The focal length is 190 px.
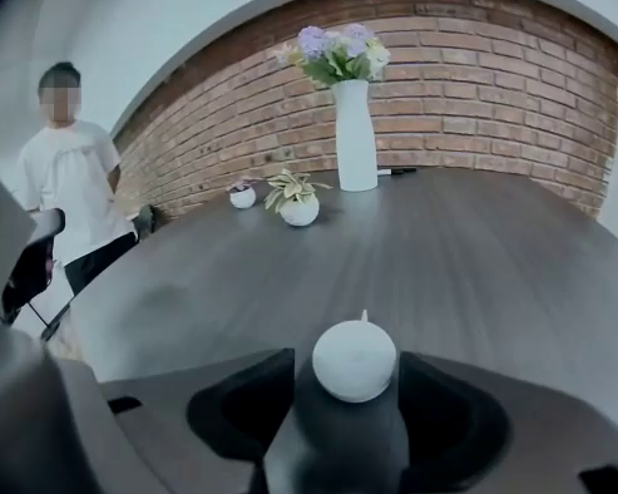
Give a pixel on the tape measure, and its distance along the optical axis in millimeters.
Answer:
[354,362], 85 millimeters

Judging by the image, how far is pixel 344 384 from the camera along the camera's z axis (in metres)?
0.08

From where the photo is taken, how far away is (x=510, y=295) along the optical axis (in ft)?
0.34

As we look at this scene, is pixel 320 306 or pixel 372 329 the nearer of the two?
pixel 372 329

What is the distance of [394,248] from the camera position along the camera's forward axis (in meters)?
0.20

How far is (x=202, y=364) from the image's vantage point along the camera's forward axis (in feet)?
0.44

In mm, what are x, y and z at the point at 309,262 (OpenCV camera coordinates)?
(0, 18, 218)

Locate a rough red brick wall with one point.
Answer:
[478,77]

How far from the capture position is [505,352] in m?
0.07

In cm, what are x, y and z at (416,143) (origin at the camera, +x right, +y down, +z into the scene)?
(35.0, -36.2, 53.6)

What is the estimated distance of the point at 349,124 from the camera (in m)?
0.36

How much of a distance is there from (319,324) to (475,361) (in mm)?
116

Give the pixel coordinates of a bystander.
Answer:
(70, 183)

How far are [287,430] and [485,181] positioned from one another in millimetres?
629

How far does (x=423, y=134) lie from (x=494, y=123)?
25.5cm

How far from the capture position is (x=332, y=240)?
0.25 m

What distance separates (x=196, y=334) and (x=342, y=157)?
0.41 metres

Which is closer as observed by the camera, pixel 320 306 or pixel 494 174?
pixel 320 306

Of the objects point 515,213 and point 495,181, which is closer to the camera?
point 515,213

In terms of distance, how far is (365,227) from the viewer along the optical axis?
260 mm
